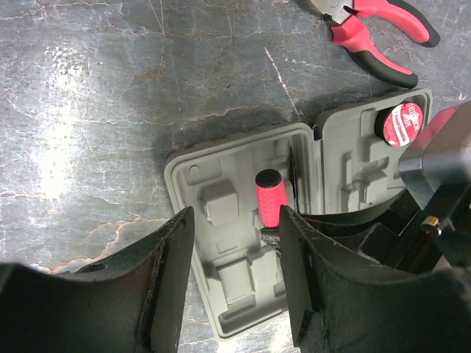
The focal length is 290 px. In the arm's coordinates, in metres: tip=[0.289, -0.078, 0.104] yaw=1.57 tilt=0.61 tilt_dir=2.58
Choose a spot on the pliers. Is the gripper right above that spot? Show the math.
Pliers: at (341, 14)
Going straight down, the gripper lands at: (195, 163)
Offset right in the image ~ 0.110 m
Offset up in the image ~ 0.109 m
Image right, in the arm's axes = (cos(yaw), sin(yaw)) = (cos(1.57), sin(1.57)) = (0.001, 1.000)
Image up, in the arm's axes = (-sin(yaw), cos(yaw)) = (-1.000, 0.001)
Move = offset right * image right + offset up * image up = 0.110 * (0.001, 1.000) + 0.109 * (-1.000, 0.001) = (-0.109, 0.110) m
Goal = tip + move = (0.289, -0.078) + (-0.109, 0.110) = (0.180, 0.032) m
Distance to move = sqrt((-0.109)**2 + 0.110**2) = 0.155 m
Lined up (within 0.02 m)? 0.155 >= 0.02, so no
